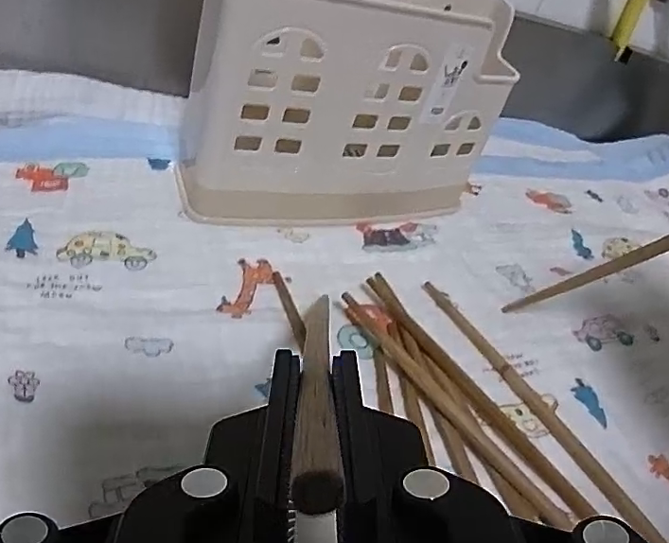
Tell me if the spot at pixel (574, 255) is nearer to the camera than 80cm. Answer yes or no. yes
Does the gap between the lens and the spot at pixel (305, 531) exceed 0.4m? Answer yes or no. no
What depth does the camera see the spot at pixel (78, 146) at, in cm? It's roughly 33.3cm from the lens.
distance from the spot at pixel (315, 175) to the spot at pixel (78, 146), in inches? Best guess: 5.9in.
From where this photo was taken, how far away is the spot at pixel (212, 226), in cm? About 32.1cm from the camera.
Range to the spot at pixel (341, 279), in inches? The camera is 12.5in from the spot at pixel (341, 279).
